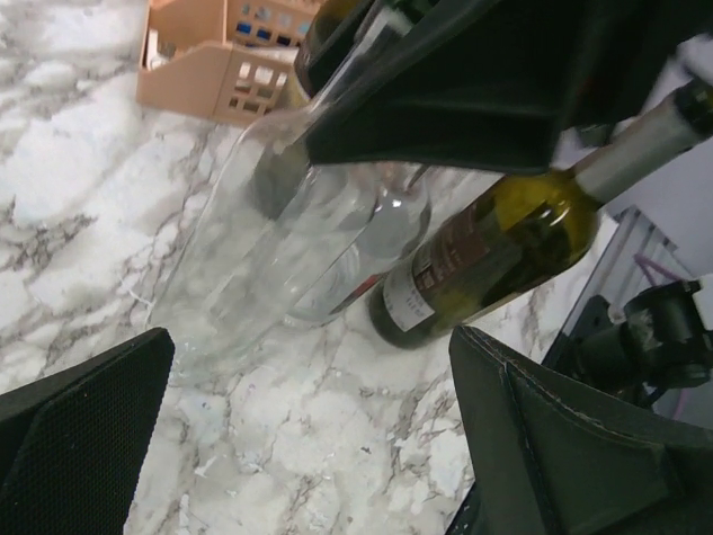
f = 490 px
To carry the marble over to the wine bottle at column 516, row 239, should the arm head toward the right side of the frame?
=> Yes.
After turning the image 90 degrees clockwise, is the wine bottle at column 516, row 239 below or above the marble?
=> Below.
